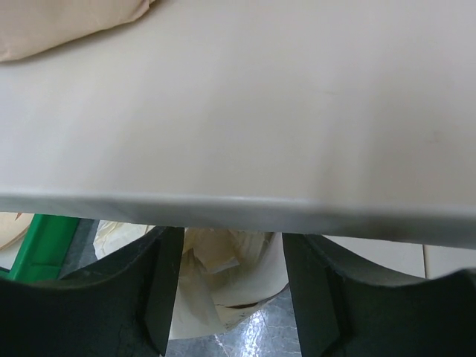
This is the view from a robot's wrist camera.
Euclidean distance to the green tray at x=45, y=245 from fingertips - 27.1 centimetres.
